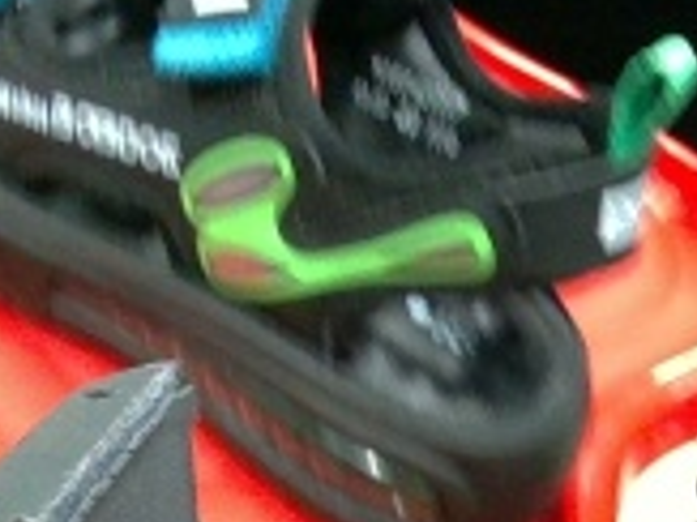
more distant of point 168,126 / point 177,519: point 168,126
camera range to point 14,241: 18.4cm
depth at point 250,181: 16.5cm
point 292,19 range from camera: 15.9cm
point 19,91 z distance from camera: 18.1cm
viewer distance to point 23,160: 18.4cm
